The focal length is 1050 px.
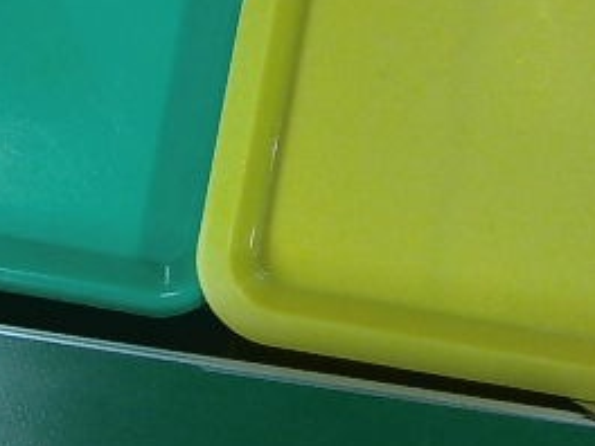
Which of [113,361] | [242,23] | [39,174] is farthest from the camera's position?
[39,174]

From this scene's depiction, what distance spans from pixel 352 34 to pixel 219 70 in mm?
61

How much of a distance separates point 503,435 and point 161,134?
193 mm

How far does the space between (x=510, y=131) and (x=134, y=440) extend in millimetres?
206

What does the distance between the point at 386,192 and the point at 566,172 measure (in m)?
0.081

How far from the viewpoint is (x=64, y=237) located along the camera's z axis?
46.4cm

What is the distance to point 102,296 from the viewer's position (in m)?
0.442

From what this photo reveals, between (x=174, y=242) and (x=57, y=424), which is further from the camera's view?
(x=174, y=242)

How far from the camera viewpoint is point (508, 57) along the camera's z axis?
18.16 inches

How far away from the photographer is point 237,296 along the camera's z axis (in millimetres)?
435

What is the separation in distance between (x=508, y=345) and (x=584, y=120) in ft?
0.350

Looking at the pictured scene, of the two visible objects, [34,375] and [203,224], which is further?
[203,224]

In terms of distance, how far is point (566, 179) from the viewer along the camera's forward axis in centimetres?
46.2

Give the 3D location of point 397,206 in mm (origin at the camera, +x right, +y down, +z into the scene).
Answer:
(44, -7, 462)

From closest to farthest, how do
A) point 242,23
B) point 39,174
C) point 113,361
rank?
point 113,361 < point 242,23 < point 39,174

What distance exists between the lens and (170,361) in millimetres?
399

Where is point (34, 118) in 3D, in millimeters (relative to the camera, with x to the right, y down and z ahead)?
(-115, -46, 464)

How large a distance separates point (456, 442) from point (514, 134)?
14.2 cm

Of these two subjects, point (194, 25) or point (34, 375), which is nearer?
point (34, 375)

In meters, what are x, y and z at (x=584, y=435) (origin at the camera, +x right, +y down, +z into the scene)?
(0.107, 0.079, 0.396)

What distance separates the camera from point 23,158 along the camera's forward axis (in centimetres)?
46.4

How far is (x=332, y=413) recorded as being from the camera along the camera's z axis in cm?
39.8

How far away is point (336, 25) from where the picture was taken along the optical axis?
461mm
